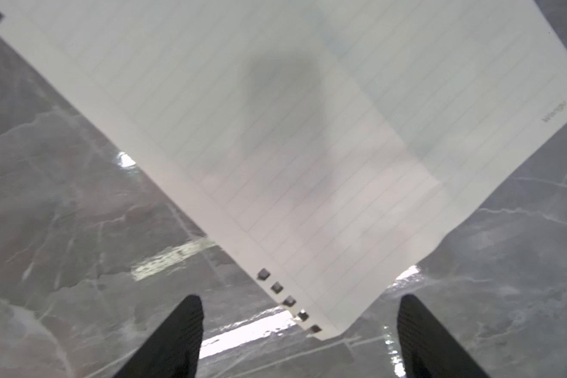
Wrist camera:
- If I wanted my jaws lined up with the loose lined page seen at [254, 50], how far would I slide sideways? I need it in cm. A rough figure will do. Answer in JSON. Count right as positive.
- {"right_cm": -2}
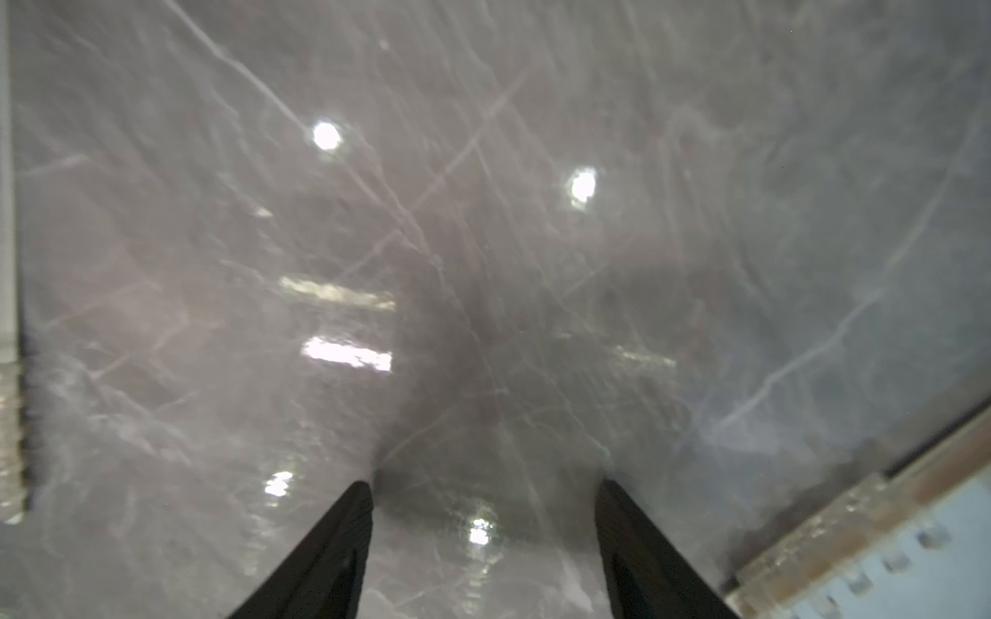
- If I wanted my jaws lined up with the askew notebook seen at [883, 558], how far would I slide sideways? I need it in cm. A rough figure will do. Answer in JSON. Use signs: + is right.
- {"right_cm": 10}
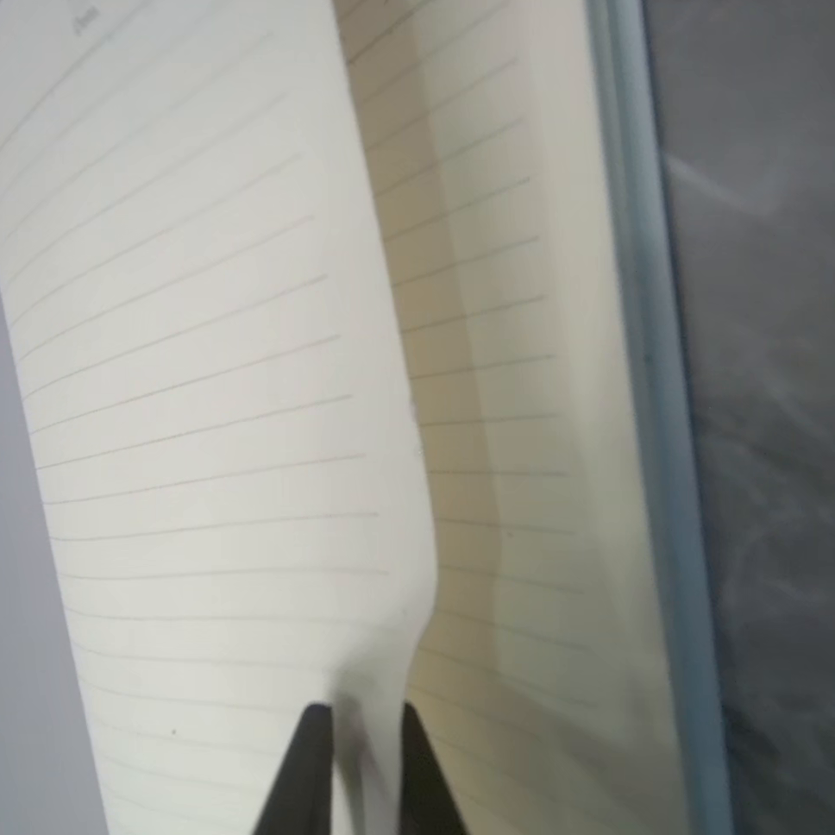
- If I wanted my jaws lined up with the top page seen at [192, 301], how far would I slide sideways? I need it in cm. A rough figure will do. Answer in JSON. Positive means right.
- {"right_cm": -3}
